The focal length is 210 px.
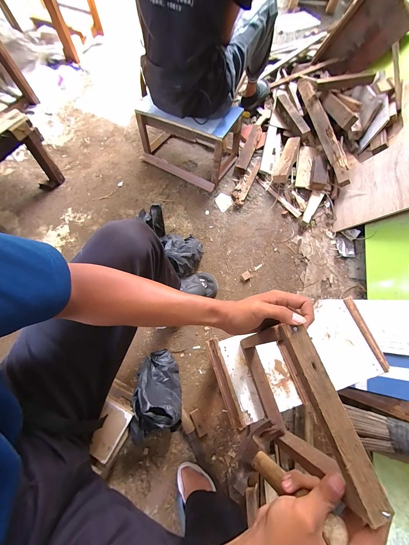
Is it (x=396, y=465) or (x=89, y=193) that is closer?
(x=396, y=465)

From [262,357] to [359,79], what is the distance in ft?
5.012

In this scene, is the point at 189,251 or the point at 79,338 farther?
the point at 189,251

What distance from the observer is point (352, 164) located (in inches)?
41.37

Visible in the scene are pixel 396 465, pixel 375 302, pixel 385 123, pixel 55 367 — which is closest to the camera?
pixel 55 367

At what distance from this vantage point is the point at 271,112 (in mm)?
1251

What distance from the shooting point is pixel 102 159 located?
1129 millimetres

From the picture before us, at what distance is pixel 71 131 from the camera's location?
1154mm

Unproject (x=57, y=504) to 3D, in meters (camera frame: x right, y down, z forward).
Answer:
(-0.217, 0.344, 0.312)

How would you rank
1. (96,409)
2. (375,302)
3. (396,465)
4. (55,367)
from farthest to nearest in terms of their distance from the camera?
(375,302), (396,465), (96,409), (55,367)

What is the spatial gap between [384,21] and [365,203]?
947 mm

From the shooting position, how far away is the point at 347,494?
23.3 cm

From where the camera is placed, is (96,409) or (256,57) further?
(256,57)

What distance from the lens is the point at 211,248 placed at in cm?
94.4

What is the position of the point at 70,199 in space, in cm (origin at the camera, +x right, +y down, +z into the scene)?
(-65.2, -35.2, 102.2)

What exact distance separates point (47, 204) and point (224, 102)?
2.983ft

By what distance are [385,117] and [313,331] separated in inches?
42.96

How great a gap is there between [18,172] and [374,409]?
1.719 metres

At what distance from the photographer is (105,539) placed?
313 millimetres

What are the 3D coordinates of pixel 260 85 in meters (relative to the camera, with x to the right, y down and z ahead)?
(0.343, -1.139, 1.278)

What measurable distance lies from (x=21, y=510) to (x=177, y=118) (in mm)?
1149

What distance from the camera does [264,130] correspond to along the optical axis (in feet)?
4.098

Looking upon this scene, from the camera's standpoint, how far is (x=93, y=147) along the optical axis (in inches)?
46.28
